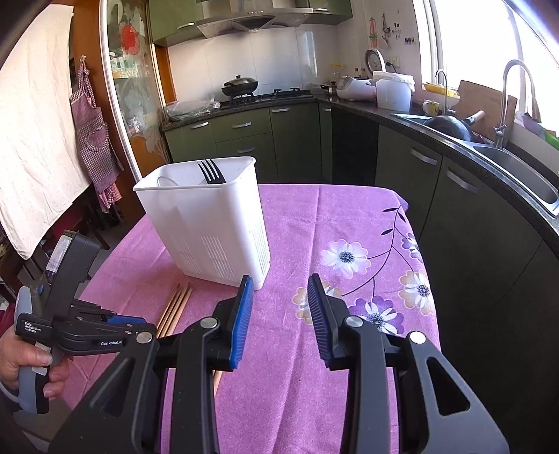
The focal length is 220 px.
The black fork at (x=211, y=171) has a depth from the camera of 23.6 centimeters.
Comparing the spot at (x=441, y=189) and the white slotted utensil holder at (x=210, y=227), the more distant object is the spot at (x=441, y=189).
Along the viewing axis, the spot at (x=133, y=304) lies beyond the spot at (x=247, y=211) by 6.5 centimeters.
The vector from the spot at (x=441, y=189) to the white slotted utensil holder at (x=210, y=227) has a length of 68.3 centimeters.
